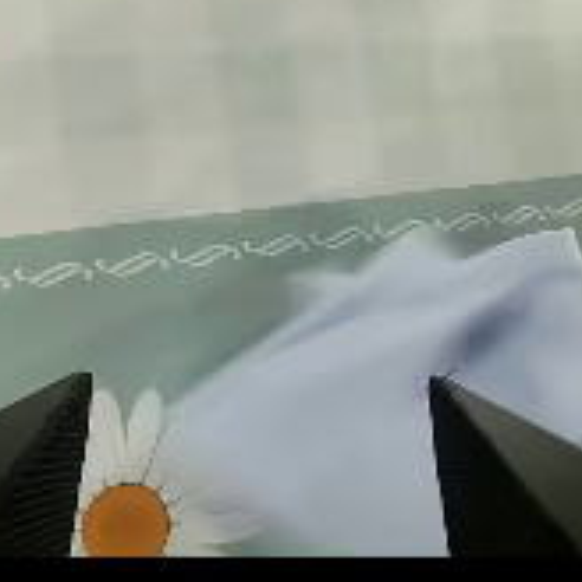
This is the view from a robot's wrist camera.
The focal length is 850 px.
In the real scene, point (480, 51) and point (172, 363) are separated by 23.5 cm, point to point.
The distance separating point (186, 204) and point (537, 399) is roughly 20.5 cm.
Point (172, 363) lies at roughly 37.9 cm from the camera.
Going straight from point (321, 154) to point (299, 299) covers 7.3 cm.
From where the picture was taken, point (321, 154) is about 41.6 cm away.
